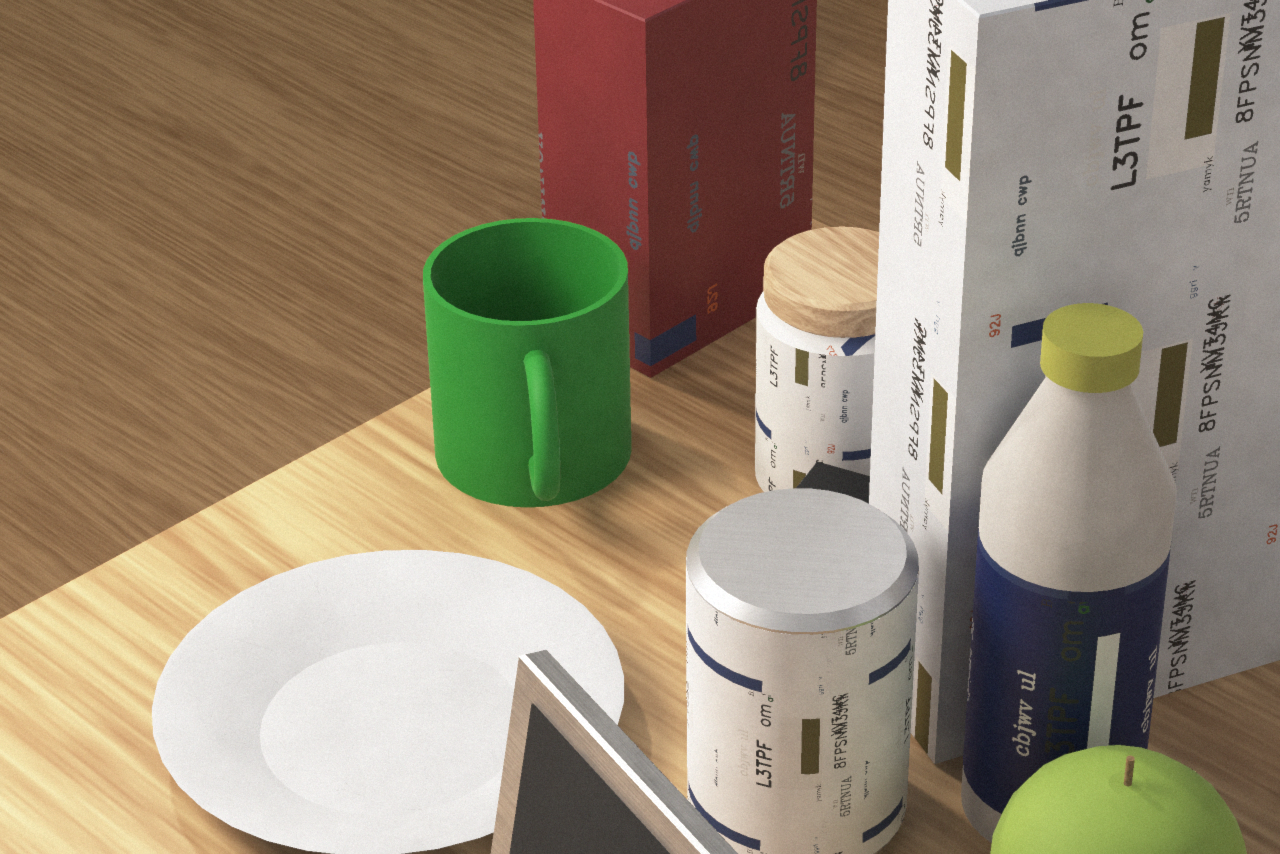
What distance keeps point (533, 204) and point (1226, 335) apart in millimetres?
2008

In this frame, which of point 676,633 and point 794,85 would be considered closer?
point 676,633

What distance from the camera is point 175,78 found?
3.135m

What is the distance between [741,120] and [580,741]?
20.47 inches

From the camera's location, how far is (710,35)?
1.112m

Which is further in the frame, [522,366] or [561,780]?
[522,366]

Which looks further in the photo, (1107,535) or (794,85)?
(794,85)

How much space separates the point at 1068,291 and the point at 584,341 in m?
0.241

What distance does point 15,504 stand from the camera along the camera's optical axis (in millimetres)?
2477

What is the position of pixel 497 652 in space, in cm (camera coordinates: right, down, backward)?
(-5.1, 8.1, -101.7)

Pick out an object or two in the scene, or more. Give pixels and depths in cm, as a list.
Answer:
- bottle (1067, 566): 86.4 cm
- mug (529, 377): 104.6 cm

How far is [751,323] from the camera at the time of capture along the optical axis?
1208 mm

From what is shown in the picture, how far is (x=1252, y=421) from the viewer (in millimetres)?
944

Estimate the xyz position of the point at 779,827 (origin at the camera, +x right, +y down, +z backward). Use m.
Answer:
(0.045, 0.130, -0.913)

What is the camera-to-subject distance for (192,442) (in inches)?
100.43

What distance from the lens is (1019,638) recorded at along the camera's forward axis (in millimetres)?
887

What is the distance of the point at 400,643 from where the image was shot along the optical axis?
1.026 metres

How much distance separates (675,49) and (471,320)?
0.139m
